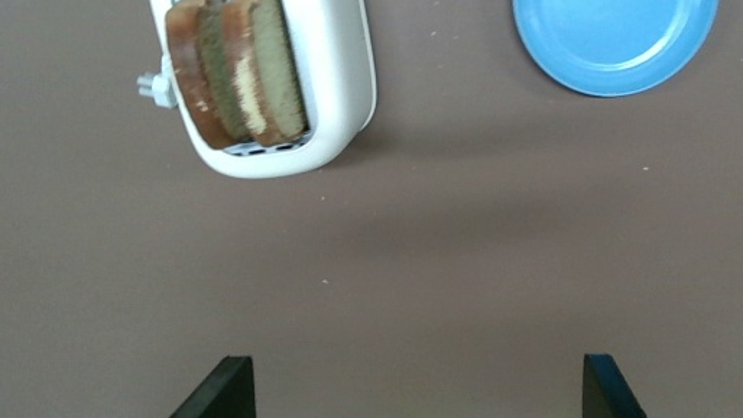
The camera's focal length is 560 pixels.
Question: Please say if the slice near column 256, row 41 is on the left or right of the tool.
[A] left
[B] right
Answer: [A] left

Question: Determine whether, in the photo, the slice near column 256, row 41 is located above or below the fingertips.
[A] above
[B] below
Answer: [A] above

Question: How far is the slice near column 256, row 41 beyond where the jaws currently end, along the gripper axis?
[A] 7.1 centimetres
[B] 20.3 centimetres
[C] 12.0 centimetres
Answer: [B] 20.3 centimetres

